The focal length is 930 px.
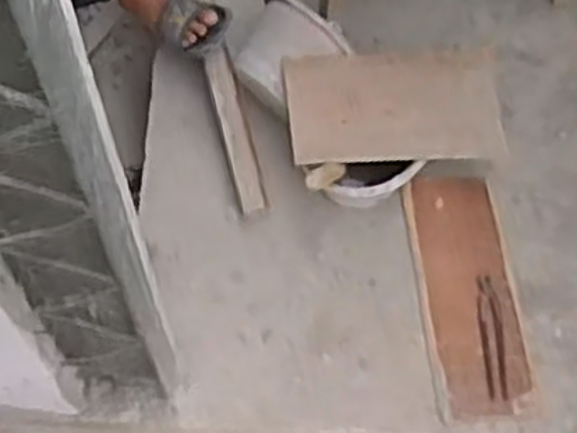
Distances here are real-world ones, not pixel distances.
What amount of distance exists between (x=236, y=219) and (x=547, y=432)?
0.628m

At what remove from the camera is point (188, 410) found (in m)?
1.598

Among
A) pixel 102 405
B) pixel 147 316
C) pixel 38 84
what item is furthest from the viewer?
pixel 102 405

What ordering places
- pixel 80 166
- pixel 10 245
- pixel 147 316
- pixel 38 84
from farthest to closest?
pixel 147 316
pixel 10 245
pixel 80 166
pixel 38 84

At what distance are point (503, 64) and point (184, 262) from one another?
697mm

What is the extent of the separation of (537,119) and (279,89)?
505 mm

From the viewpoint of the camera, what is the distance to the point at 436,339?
1613 millimetres

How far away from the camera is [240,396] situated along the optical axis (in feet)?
5.221

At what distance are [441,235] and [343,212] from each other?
0.177 meters

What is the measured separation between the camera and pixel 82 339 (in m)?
1.326

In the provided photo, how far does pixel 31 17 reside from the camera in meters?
0.713

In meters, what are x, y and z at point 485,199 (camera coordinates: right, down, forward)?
(0.353, -0.031, 1.709)

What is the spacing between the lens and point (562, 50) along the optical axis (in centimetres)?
190.1

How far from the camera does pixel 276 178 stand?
5.593ft

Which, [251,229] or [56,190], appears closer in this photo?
[56,190]

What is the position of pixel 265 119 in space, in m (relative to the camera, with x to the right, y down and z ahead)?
(-0.043, -0.180, 1.709)

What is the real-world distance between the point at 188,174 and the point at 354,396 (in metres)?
0.499

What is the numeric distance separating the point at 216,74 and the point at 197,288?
1.297 ft

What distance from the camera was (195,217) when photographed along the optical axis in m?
1.694

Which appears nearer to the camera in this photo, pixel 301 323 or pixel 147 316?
pixel 147 316

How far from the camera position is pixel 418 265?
1663 mm

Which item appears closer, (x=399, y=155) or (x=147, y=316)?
(x=147, y=316)

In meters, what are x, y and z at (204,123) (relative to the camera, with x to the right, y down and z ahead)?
(-0.158, -0.174, 1.723)
